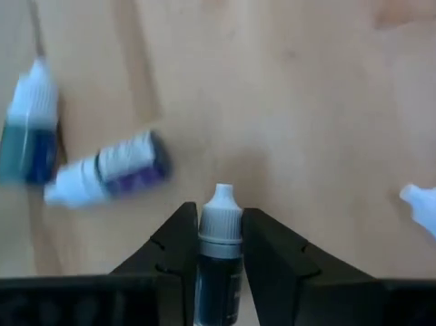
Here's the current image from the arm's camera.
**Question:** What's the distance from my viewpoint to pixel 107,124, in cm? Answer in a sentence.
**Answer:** In this image, the depth of pixel 107,124 is roughly 11 cm.

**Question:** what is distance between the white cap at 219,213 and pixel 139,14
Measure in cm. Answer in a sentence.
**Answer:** From the white cap at 219,213 to pixel 139,14 it is 8 cm.

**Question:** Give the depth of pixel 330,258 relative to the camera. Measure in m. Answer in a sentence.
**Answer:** In camera coordinates, pixel 330,258 has a depth of 0.07 m.

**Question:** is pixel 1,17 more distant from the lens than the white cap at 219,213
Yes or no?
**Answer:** Yes.

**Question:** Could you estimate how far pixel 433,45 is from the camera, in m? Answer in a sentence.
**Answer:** The distance from the camera to pixel 433,45 is 0.11 m.

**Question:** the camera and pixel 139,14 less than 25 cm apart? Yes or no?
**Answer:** Yes.

